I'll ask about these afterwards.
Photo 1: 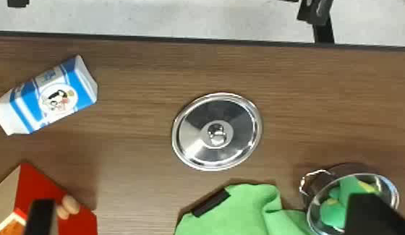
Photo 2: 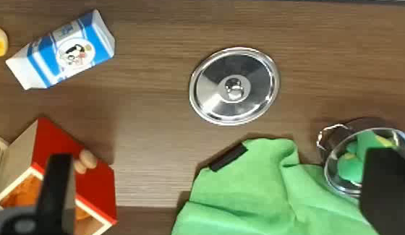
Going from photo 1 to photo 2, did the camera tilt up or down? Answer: down
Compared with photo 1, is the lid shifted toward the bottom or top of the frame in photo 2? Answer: top
